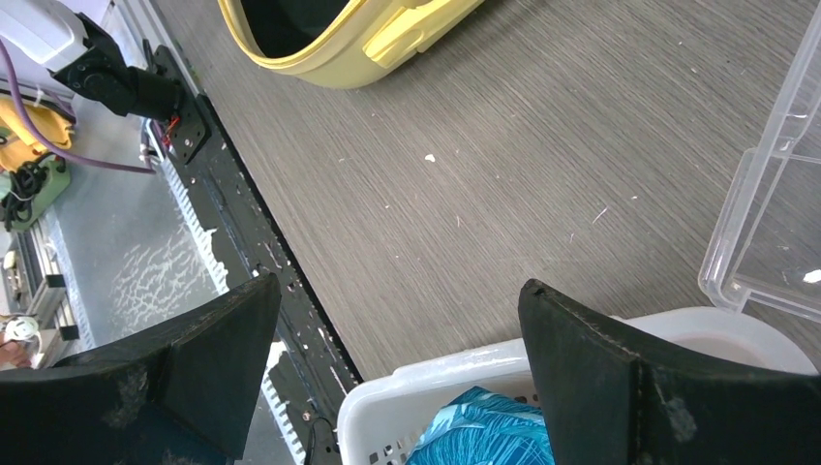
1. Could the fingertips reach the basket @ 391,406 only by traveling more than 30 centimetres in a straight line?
no
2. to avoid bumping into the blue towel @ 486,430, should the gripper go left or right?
left
